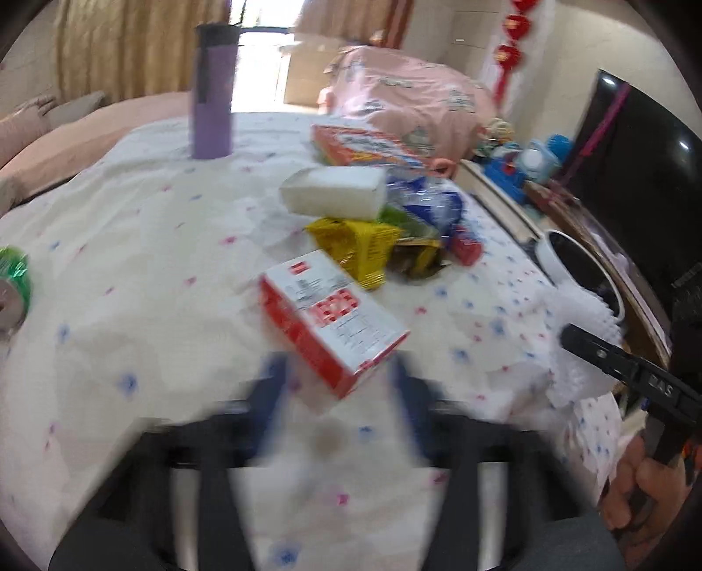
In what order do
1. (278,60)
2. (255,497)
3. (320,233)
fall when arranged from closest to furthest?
(255,497) < (320,233) < (278,60)

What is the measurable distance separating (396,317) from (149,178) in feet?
1.07

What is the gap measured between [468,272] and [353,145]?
0.24 m

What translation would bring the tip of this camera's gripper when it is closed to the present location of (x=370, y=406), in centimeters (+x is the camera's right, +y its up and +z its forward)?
(2.0, -3.4, 1.7)

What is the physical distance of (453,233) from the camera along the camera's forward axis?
245mm

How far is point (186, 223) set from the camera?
21.7cm

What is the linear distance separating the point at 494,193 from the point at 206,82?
1282 mm

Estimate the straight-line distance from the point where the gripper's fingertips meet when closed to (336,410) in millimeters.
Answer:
36

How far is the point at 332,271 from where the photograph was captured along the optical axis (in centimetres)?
15.4

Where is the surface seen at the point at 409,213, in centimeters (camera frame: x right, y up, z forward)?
(6.5, 6.8, 23.3)

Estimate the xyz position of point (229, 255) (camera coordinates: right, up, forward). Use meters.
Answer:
(-0.086, 0.026, 0.203)

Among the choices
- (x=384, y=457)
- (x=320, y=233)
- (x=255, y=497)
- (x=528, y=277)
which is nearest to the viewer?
(x=255, y=497)

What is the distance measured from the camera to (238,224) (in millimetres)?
230

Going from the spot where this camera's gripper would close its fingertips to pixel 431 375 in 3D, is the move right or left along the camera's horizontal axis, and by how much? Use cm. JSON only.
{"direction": "right", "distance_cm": 6.3}

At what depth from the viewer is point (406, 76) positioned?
1330mm

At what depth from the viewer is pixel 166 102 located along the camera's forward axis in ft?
3.67

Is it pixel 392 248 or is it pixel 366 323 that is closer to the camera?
pixel 366 323

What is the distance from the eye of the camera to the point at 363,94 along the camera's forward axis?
134.5 centimetres

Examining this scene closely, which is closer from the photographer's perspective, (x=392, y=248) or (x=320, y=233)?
(x=320, y=233)

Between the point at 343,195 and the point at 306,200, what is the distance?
3.2 cm

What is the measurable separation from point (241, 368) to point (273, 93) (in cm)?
368.0

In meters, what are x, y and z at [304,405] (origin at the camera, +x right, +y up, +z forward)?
(-0.018, -0.065, 0.140)

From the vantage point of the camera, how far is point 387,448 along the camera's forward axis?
5.14 inches

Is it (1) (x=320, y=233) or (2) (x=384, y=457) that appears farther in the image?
(1) (x=320, y=233)

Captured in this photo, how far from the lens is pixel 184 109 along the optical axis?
1.12 meters

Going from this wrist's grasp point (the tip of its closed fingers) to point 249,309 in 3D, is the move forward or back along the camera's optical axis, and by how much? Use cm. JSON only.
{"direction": "forward", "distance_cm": 4.4}
